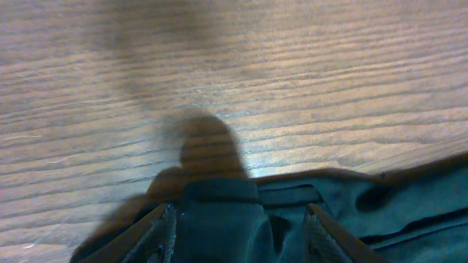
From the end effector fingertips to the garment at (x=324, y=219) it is 1.4 inches.
